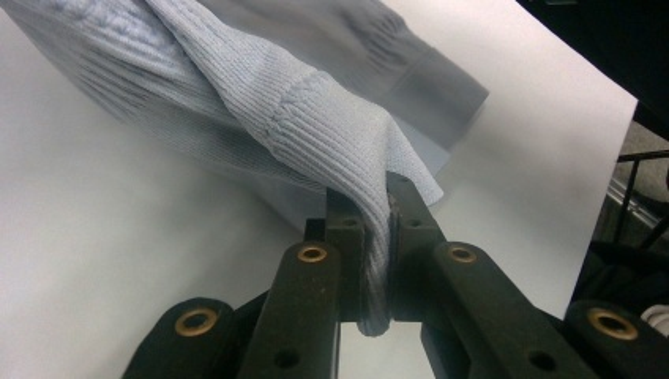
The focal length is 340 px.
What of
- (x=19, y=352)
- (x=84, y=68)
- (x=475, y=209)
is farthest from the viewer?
(x=475, y=209)

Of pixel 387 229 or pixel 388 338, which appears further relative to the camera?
pixel 388 338

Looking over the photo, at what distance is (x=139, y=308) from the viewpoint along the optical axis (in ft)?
0.51

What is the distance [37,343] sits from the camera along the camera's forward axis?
0.14 metres

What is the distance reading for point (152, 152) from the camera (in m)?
0.19

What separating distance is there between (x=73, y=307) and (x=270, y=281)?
0.09 meters

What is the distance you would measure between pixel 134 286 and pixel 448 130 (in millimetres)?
214

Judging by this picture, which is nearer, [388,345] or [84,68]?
[84,68]

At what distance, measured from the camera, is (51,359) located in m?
0.14

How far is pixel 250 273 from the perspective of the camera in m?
0.17

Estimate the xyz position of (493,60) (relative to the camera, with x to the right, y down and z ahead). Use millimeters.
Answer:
(138, -112, 296)

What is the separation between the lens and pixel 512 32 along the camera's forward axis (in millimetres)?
323

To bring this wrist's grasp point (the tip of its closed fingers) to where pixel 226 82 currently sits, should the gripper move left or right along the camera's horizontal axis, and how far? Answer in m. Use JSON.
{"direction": "left", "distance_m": 0.039}

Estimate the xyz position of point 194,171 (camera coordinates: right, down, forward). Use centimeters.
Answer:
(-7.9, -1.0, 19.3)

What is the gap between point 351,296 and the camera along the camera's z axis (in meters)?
0.08

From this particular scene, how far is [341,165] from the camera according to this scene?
89mm

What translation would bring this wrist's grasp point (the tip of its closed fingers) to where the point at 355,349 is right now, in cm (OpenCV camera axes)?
(0.1, 7.1, 5.4)

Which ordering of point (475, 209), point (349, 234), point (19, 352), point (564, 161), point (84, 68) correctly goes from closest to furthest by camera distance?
point (349, 234)
point (84, 68)
point (19, 352)
point (475, 209)
point (564, 161)

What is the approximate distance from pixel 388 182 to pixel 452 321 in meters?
0.05

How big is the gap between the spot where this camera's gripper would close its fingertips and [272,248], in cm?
8.4

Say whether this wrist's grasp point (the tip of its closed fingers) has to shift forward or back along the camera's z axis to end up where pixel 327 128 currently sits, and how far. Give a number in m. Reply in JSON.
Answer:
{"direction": "back", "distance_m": 0.023}

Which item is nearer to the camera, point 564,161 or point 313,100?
point 313,100

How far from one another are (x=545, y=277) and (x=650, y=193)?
51.10 inches

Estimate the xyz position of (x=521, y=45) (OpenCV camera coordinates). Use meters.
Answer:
(0.174, -0.135, 0.316)

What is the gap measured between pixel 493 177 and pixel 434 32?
0.14 metres

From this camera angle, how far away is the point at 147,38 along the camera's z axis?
0.10 meters

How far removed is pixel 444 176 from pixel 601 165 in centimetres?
14.1
